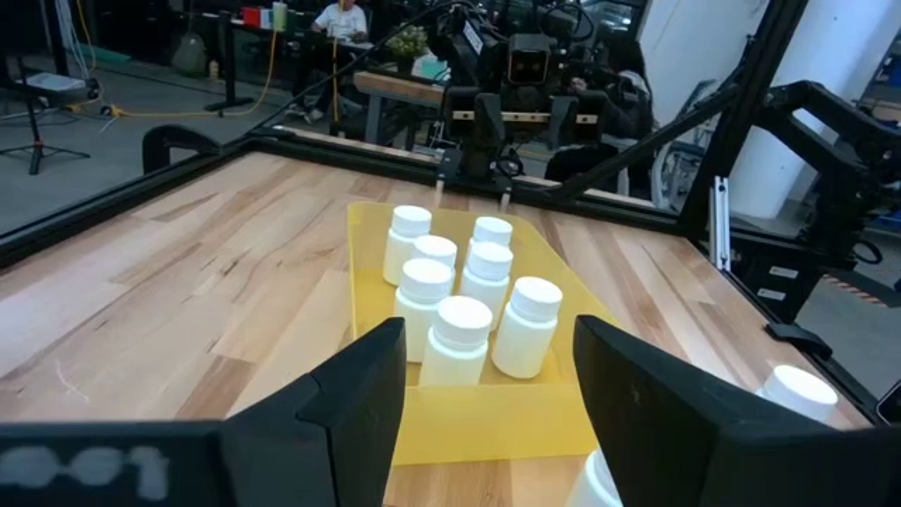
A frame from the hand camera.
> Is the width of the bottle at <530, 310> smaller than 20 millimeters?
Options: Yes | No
No
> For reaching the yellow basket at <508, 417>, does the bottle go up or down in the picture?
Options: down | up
down
